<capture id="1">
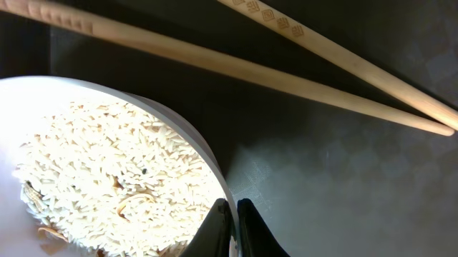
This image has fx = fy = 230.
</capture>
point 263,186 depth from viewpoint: 126 millimetres
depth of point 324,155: 120 millimetres
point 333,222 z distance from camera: 132 millimetres
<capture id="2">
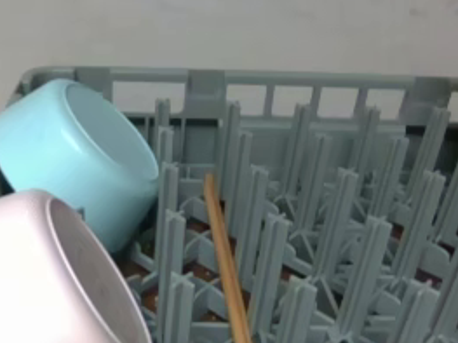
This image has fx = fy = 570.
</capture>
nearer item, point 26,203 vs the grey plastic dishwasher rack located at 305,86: point 26,203
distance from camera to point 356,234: 432 millimetres
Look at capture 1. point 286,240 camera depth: 136 millimetres
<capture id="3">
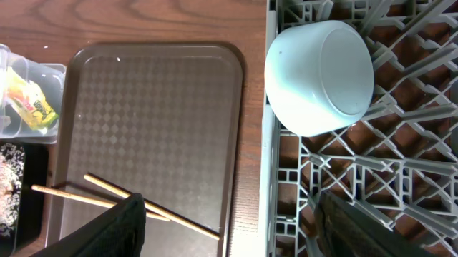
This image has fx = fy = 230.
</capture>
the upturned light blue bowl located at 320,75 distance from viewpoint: 197 millimetres
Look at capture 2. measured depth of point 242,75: 484 millimetres
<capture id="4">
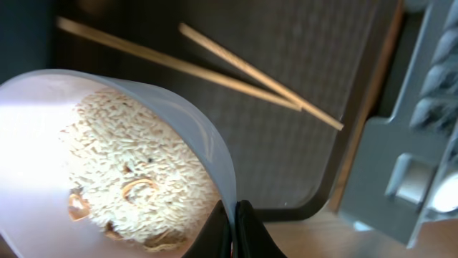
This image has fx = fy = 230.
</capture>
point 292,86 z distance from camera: 270 millimetres
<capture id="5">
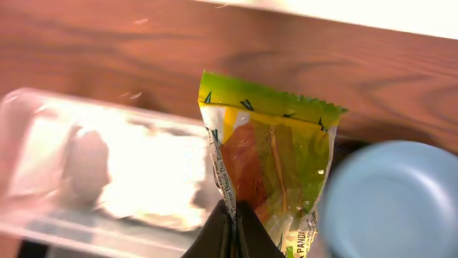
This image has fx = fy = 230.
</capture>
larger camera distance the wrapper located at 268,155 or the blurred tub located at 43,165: the blurred tub
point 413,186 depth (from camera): 300 millimetres
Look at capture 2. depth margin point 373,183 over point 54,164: 196 millimetres
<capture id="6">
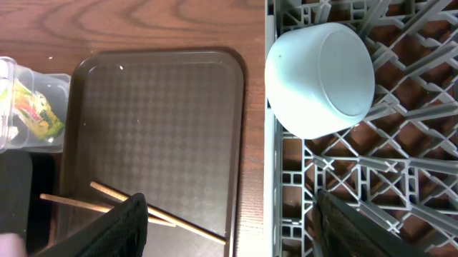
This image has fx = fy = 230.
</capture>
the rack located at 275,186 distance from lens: 244 millimetres
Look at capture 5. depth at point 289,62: 343 millimetres
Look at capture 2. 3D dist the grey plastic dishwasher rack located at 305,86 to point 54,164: 261 millimetres
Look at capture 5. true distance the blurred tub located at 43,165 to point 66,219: 76 millimetres
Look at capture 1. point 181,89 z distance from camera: 111 millimetres
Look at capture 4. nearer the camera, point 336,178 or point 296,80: point 296,80
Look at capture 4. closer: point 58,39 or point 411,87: point 58,39
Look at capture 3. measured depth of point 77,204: 381 millimetres
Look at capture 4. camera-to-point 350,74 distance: 301 millimetres
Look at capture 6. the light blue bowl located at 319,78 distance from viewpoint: 198 millimetres
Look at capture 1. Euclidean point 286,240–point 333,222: 29 millimetres
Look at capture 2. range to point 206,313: 346 millimetres
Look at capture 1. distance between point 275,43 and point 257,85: 20 millimetres
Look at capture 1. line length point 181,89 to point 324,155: 80 millimetres
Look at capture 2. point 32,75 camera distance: 438 millimetres
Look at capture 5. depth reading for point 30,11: 367 millimetres
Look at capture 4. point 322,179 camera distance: 329 millimetres
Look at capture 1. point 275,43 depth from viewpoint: 105 millimetres
